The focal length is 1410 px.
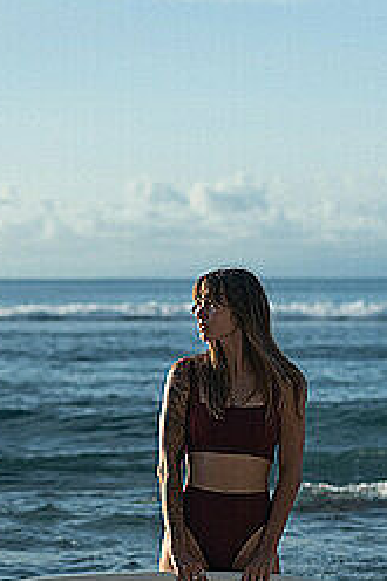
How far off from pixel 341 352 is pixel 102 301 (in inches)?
1457

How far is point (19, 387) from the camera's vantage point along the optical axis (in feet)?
65.9

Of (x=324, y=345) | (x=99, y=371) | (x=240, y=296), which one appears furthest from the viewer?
(x=324, y=345)

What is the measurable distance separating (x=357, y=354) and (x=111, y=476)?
14120 millimetres

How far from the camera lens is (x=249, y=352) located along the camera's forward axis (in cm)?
420

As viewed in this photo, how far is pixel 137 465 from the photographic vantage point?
13460 millimetres

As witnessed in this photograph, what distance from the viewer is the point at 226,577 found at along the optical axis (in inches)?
161

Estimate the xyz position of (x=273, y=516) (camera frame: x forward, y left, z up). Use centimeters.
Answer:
(415, -24, -67)

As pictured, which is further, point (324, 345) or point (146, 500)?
point (324, 345)

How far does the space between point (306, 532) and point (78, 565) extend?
1831mm

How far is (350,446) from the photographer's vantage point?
15.1 m

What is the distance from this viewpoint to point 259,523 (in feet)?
13.8

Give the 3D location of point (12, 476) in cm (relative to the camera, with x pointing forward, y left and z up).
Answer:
(1290, 166, -171)

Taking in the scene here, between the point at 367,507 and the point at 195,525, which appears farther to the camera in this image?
the point at 367,507

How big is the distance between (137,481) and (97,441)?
2550 millimetres

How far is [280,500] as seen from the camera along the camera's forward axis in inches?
164

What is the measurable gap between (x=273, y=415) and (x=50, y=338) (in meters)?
26.5

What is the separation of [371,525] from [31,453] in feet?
16.8

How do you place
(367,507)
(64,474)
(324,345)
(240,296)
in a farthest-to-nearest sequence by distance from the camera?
(324,345) > (64,474) > (367,507) > (240,296)

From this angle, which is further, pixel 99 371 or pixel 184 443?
pixel 99 371

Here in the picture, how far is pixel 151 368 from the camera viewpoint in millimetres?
23563

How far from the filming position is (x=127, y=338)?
30.7m

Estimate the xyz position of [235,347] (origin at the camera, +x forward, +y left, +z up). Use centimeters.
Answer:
(421, -13, -17)
